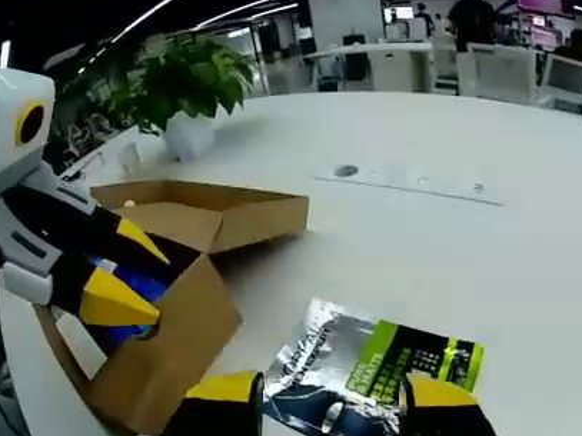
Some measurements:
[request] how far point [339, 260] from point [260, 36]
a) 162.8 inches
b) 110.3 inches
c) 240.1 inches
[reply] c
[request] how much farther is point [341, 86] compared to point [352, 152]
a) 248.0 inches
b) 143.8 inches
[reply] b
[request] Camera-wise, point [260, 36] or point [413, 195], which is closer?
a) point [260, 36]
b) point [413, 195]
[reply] b
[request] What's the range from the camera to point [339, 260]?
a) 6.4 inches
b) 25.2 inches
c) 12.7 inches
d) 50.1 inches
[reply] c
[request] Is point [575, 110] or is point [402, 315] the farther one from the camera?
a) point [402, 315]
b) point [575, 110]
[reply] b
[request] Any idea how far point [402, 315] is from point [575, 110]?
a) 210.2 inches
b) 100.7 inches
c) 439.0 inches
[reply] b
